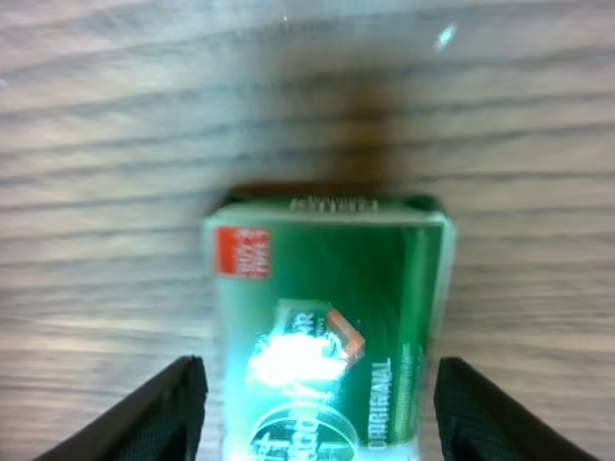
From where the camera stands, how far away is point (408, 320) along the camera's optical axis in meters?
0.09

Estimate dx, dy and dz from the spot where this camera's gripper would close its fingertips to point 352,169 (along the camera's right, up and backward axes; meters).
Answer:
(0.011, 0.051, -0.015)

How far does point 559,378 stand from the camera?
13.2 centimetres

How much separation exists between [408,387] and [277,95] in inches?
3.08

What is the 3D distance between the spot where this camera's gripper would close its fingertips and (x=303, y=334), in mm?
11

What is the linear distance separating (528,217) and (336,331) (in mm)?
63

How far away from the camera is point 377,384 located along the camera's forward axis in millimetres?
99

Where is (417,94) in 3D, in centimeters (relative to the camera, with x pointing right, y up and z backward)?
(2.7, 3.4, -10.3)

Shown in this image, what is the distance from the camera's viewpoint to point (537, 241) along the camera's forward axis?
115 mm

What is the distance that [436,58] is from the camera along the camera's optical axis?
0.327 feet

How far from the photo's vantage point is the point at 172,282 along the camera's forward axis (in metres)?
0.12

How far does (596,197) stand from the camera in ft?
0.36

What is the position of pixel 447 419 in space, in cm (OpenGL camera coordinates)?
(2.9, -3.9, -8.5)

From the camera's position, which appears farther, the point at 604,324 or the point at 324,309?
the point at 604,324

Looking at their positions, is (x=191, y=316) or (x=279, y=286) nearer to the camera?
(x=279, y=286)

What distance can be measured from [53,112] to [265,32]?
59 millimetres

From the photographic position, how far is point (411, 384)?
0.10 m

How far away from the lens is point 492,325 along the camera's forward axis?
4.94 inches

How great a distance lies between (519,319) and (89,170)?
0.13 m

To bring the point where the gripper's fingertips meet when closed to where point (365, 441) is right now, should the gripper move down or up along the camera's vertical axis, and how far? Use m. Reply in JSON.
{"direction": "down", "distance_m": 0.018}

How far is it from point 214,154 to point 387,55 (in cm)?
5.0

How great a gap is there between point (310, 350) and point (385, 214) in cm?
3.6

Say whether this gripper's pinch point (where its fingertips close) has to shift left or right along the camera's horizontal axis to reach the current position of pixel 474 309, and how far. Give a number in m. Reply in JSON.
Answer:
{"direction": "right", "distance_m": 0.049}

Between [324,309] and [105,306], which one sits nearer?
[324,309]

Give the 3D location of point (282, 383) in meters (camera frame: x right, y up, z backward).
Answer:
(-0.006, -0.036, -0.099)
